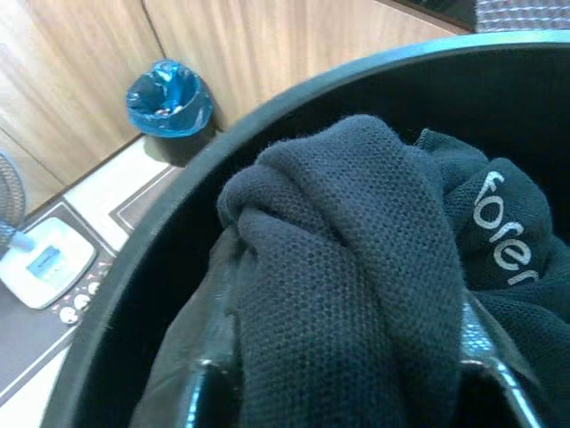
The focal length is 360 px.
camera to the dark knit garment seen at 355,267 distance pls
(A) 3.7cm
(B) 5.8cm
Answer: (B)
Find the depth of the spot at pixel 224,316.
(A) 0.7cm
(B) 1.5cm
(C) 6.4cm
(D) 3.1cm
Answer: (C)
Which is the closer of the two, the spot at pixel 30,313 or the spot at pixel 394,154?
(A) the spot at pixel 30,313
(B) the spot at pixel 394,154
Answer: (B)
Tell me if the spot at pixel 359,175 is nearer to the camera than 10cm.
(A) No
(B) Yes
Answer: (B)
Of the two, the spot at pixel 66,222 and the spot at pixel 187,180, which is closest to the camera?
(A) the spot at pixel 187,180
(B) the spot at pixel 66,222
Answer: (A)
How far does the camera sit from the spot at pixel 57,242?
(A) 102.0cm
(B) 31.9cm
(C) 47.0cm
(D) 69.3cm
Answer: (A)
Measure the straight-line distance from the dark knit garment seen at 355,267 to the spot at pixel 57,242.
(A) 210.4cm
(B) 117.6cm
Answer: (B)
